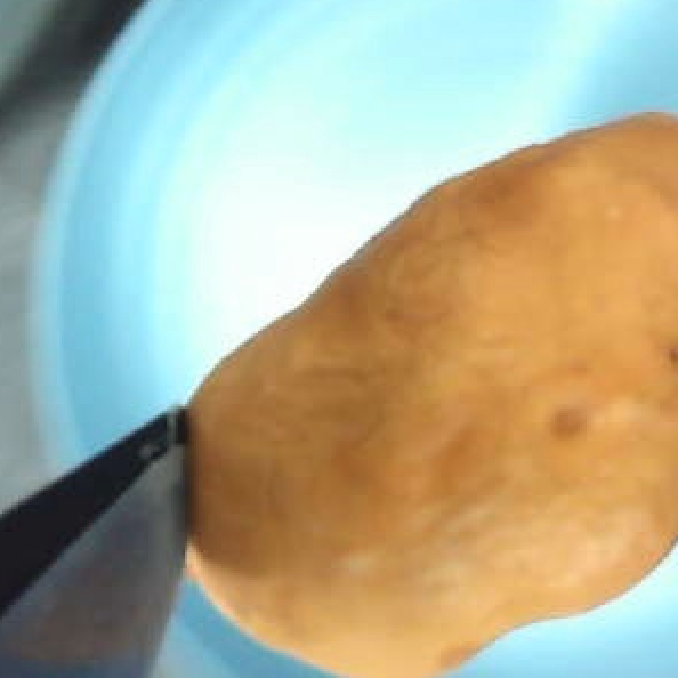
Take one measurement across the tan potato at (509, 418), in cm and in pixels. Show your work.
Actual size ~ 4.8 cm
Endpoints: (367, 245), (640, 577)
Size in the image = sqrt((640 - 367)**2 + (577 - 245)**2) = 430 px
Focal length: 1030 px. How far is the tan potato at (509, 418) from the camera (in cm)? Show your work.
Distance = focal length * actual size / size in the image = 1030 * 4.8 / 430 = 11.5 cm
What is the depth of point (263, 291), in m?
0.24
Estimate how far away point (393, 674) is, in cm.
11.3
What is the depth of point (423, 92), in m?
0.23
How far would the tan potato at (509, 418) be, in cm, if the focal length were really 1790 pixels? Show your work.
Distance = focal length * actual size / size in the image = 1790 * 4.8 / 430 = 20.0 cm
